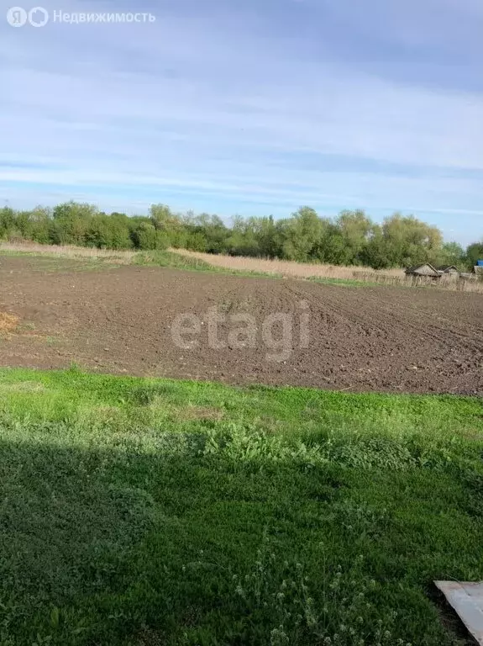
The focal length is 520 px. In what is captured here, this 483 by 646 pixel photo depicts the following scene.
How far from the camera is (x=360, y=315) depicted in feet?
55.2

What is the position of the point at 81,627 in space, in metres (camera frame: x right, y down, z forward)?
(-0.72, 1.37, 2.36)

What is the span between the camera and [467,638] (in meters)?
2.41

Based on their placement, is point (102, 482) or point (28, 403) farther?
point (28, 403)

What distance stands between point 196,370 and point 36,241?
55975 mm

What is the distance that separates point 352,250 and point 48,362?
2085 inches

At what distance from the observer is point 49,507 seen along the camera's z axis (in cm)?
327

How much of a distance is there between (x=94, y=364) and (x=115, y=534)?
5735 mm

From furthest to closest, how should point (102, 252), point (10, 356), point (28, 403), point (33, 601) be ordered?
point (102, 252) → point (10, 356) → point (28, 403) → point (33, 601)

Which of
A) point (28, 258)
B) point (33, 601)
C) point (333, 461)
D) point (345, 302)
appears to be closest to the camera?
point (33, 601)

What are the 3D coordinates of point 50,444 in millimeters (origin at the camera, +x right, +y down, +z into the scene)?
(-1566, 997, 4285)

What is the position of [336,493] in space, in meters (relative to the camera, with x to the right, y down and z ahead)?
(0.70, 1.26, 3.86)

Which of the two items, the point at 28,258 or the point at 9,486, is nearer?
the point at 9,486

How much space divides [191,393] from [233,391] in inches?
27.3

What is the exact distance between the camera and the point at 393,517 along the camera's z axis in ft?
11.5

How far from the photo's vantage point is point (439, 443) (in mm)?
4988

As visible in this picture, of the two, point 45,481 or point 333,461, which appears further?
point 333,461

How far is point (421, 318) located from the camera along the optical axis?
56.2 feet

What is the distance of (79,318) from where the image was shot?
42.3 ft

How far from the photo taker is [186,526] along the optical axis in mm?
3279

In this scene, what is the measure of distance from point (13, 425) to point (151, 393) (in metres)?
1.96

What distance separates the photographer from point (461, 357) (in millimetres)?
10844

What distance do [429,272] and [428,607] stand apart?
40.8 m
